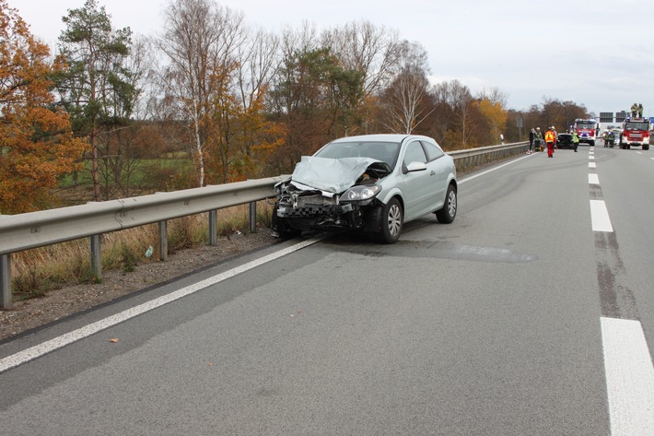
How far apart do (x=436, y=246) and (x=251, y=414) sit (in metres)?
5.42

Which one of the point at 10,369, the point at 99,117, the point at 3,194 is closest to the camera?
the point at 10,369

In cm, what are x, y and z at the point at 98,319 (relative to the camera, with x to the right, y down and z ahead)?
(-192, 85, 492)

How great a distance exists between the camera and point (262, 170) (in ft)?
155

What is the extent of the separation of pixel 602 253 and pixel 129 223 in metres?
6.07

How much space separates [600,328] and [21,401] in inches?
166

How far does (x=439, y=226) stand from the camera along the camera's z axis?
10.1 metres

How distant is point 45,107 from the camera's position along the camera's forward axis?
32.8 meters

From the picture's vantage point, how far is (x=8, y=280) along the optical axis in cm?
525

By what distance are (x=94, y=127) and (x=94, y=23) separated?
7.63 metres

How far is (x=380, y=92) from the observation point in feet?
233

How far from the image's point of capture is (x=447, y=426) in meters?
3.15

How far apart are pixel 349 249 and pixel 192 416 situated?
4920 millimetres

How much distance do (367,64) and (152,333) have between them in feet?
225

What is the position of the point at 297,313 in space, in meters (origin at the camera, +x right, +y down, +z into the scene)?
(-0.26, 0.84, 5.13)

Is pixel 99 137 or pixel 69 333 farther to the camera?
pixel 99 137

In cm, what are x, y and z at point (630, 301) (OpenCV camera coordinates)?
(288, 80, 557)

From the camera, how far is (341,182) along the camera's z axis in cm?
824

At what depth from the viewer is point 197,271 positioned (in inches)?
260

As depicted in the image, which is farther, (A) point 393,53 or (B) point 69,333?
(A) point 393,53

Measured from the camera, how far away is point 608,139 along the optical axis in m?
57.4

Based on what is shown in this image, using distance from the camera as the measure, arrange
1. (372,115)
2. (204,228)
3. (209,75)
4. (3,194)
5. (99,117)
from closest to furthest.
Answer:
(204,228) → (3,194) → (99,117) → (209,75) → (372,115)

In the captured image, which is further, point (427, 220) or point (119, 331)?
point (427, 220)
